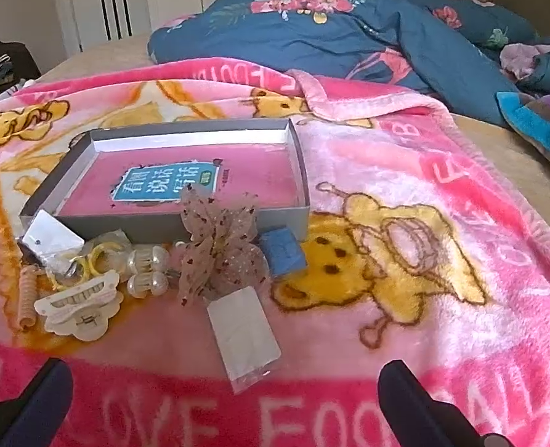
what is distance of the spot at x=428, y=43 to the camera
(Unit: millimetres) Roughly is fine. 656 millimetres
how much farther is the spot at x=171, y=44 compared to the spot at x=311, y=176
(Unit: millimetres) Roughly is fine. 409 millimetres
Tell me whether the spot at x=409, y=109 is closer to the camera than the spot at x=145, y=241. No
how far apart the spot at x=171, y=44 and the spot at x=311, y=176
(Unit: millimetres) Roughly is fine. 648 millimetres
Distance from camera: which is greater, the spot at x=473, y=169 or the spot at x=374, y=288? The spot at x=473, y=169
